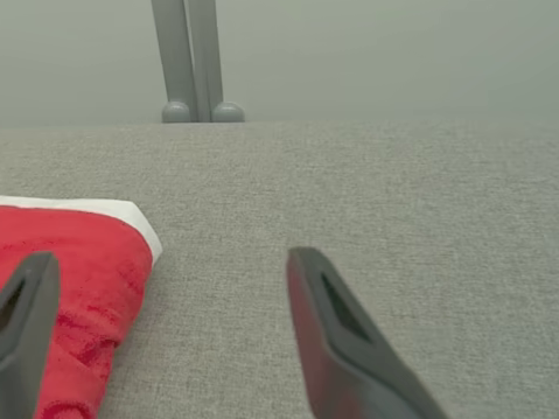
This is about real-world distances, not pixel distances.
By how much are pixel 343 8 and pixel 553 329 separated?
0.472 metres

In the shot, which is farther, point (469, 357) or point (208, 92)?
point (208, 92)

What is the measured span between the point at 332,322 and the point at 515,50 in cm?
64.8

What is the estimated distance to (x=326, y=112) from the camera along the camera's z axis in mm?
726

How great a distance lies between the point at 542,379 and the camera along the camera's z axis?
0.801 feet

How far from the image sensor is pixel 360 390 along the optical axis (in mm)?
83

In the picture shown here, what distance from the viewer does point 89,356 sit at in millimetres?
218

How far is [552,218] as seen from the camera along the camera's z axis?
1.067ft

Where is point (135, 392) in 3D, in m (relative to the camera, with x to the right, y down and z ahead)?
(-0.059, 0.077, 0.233)

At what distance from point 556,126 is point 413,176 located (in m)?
0.115

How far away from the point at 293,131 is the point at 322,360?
1.114 feet

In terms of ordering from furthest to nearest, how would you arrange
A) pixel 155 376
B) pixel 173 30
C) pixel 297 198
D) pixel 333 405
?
1. pixel 173 30
2. pixel 297 198
3. pixel 155 376
4. pixel 333 405

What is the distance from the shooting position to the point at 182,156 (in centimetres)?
39.2

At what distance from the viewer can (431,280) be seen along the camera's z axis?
0.287 metres

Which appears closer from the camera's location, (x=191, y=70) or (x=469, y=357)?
(x=469, y=357)

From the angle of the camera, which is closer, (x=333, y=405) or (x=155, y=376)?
(x=333, y=405)

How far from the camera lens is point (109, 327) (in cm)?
22.6

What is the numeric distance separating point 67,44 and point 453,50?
1.480 feet

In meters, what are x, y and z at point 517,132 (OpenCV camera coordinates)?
(0.148, -0.048, 0.406)

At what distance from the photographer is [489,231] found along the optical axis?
317 mm

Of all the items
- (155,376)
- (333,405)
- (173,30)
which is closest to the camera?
(333,405)

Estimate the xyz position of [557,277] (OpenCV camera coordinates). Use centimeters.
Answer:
(12.2, 3.1, 28.9)

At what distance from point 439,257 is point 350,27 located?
427mm
